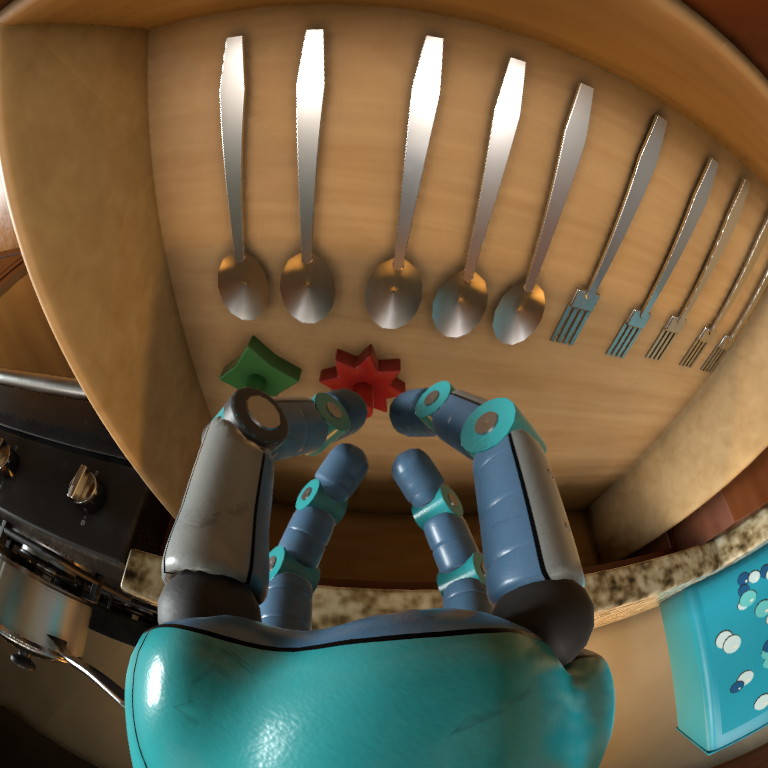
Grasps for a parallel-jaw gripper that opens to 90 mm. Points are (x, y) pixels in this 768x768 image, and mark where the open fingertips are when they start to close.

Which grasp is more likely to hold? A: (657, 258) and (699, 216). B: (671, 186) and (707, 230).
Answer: B

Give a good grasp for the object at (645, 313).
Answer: [[660, 241], [686, 253]]

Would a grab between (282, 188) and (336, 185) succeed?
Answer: Yes

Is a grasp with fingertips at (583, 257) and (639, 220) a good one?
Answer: No

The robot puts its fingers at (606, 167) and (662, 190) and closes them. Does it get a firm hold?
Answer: Yes

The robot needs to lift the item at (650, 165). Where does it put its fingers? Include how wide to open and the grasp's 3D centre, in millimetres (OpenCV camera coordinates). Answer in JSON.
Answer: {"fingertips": [[602, 211], [638, 225]], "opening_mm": 34, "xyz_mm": [159, -111, 182]}

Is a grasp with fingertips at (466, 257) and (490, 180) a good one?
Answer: No

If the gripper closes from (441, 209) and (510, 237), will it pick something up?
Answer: Yes

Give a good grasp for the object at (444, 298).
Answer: [[455, 201], [506, 216]]

